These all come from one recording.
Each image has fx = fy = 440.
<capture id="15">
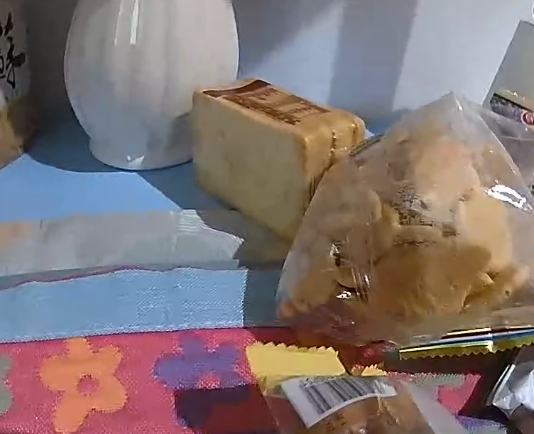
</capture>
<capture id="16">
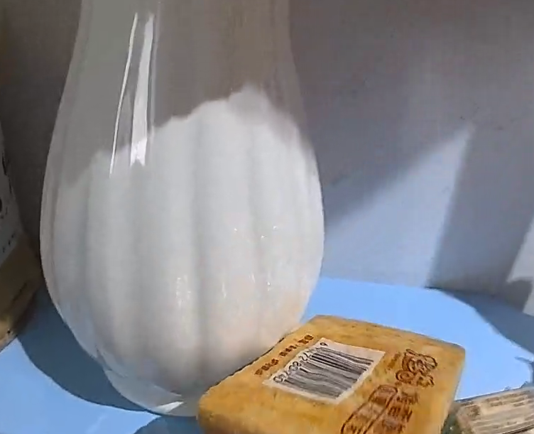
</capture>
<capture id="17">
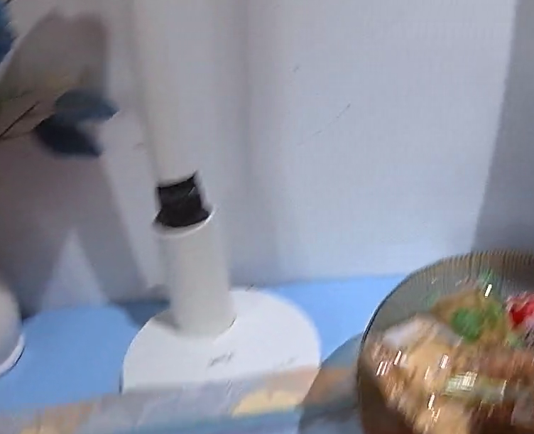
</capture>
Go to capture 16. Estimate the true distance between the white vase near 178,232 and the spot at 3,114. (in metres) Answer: Roughly 0.13 metres
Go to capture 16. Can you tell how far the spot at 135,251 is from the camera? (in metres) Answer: Roughly 0.10 metres
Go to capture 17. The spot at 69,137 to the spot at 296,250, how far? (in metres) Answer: Roughly 0.23 metres
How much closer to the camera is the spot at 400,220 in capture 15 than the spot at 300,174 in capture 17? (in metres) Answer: 0.27 metres
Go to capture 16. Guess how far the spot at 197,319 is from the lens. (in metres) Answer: Roughly 0.10 metres
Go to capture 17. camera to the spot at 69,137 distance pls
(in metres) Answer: Roughly 0.34 metres
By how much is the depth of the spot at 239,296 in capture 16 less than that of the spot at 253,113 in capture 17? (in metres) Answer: 0.24 metres
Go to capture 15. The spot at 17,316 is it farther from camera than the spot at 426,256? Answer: Yes
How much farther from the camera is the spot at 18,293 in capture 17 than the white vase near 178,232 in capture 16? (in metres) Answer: 0.32 metres
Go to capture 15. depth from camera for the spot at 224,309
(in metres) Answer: Roughly 0.14 metres
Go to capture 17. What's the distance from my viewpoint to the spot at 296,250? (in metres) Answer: Roughly 0.41 metres
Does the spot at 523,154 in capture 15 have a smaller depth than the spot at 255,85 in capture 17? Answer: Yes
